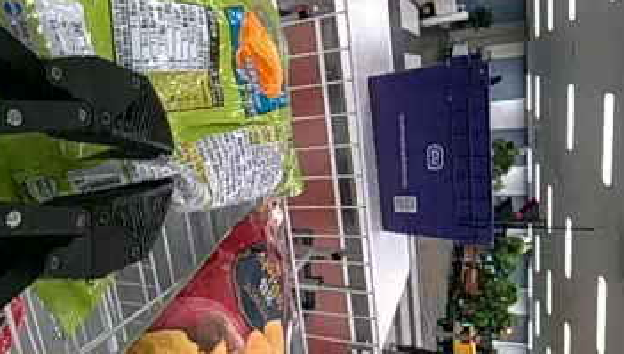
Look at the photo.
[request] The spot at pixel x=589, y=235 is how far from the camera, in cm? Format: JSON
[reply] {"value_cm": 553.4}
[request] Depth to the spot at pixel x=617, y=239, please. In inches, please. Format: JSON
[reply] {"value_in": 183.0}
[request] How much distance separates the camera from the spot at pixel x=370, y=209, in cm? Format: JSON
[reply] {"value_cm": 116.0}
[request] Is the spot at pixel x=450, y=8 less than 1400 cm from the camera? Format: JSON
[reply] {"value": true}
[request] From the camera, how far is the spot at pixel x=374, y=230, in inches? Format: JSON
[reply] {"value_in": 46.6}
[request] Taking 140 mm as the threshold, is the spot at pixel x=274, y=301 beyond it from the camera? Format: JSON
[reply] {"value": true}
